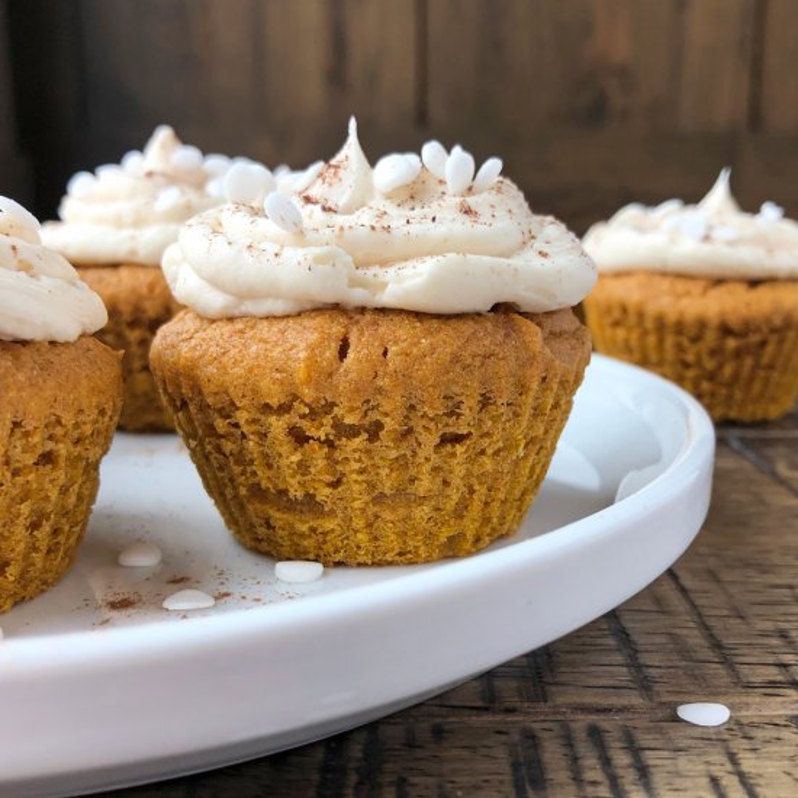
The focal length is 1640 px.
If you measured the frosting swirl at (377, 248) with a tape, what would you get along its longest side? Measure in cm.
6.5cm.
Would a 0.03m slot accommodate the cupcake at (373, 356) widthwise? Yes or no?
No.
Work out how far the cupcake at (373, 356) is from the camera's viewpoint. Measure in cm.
25.4cm.
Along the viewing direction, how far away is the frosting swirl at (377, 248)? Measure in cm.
25.7cm.
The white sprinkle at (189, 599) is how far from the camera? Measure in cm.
25.0cm.
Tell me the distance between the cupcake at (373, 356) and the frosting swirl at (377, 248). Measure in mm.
17mm.
